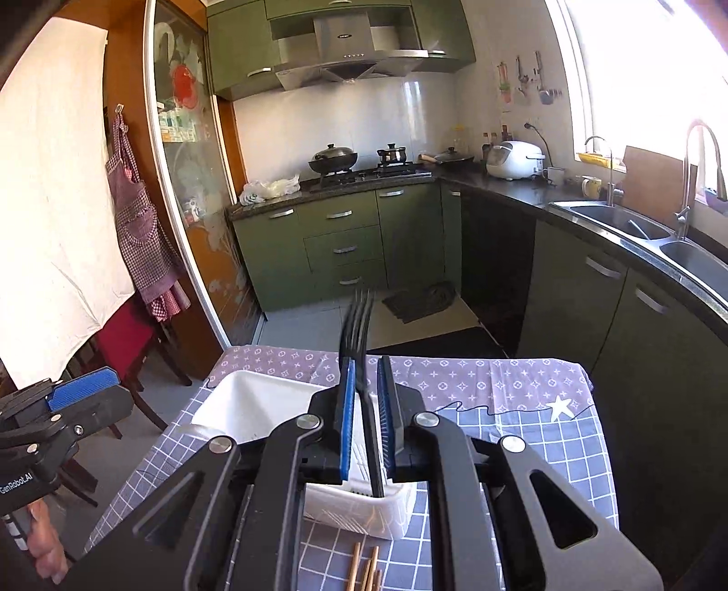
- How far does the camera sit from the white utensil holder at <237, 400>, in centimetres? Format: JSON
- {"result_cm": 18.9}
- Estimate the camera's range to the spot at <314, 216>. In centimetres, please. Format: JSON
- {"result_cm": 156.8}
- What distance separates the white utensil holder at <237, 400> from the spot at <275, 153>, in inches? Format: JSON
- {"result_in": 80.8}
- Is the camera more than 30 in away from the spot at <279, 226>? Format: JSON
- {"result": true}
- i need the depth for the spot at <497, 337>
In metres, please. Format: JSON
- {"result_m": 1.267}
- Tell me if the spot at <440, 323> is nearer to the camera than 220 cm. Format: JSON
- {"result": true}
